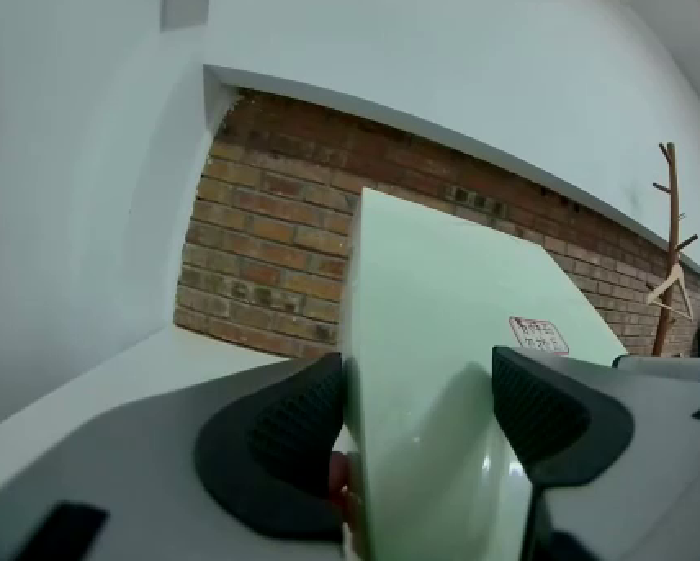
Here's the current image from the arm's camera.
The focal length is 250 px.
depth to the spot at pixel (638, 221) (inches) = 20.3
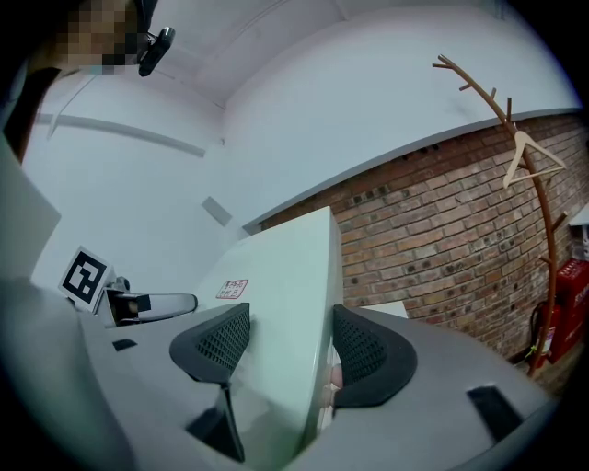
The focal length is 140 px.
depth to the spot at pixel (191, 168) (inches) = 33.9
